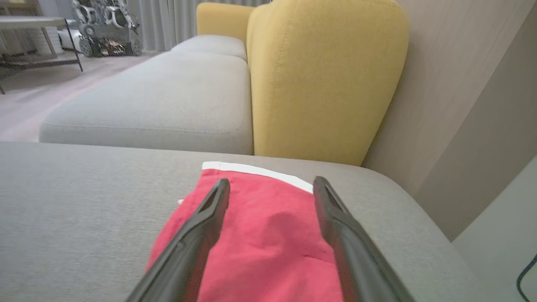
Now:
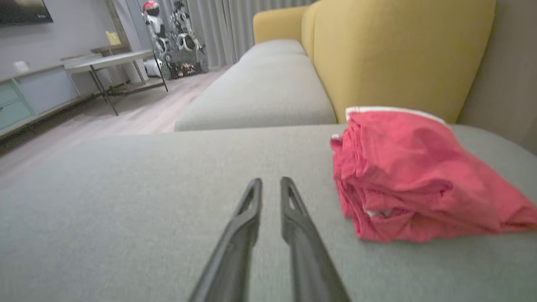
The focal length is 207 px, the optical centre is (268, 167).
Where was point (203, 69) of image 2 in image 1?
[134, 51]
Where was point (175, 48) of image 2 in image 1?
[101, 21]
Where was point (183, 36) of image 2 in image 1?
[113, 9]
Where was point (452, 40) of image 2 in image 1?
[363, 77]
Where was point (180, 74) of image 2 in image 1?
[104, 53]
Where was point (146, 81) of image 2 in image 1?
[58, 54]
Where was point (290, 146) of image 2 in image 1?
[150, 191]
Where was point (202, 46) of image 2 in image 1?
[135, 25]
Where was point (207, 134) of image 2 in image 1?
[50, 157]
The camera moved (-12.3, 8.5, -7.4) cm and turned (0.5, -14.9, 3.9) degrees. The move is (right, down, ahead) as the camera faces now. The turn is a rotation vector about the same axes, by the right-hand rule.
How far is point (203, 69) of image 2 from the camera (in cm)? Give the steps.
Same point in image 1: (134, 51)
Lens distortion: small
Without the rotation = (134, 51) rotated by (-0.5, 14.9, -3.9) degrees = (195, 74)
Disparity in x = 195 − 203 = -8 px, too small to triangulate
Depth ≈ 315.9 cm
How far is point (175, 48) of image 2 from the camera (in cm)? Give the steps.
Same point in image 1: (101, 21)
Lens distortion: too large to triangulate
Depth ≈ 306.2 cm
